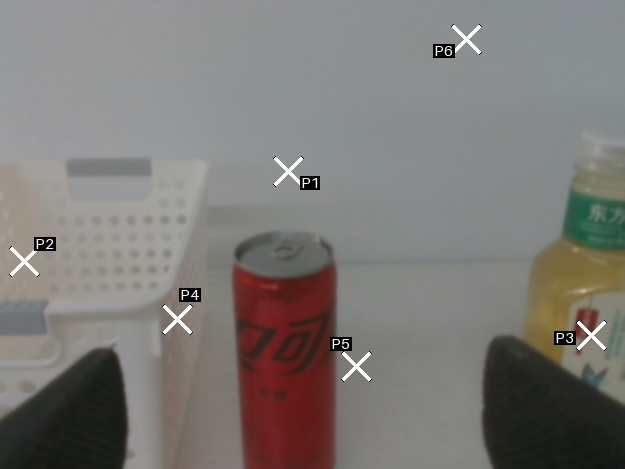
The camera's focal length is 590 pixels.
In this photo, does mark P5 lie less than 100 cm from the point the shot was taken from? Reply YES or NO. YES.
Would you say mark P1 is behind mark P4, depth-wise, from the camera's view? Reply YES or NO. YES.
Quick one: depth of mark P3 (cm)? 33.3 cm.
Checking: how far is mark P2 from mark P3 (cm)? 43.9 cm.
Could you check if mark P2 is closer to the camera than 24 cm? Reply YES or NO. NO.
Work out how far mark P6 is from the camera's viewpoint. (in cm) 56.6 cm.
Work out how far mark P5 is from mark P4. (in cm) 18.6 cm.
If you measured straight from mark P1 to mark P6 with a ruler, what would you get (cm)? 21.1 cm.
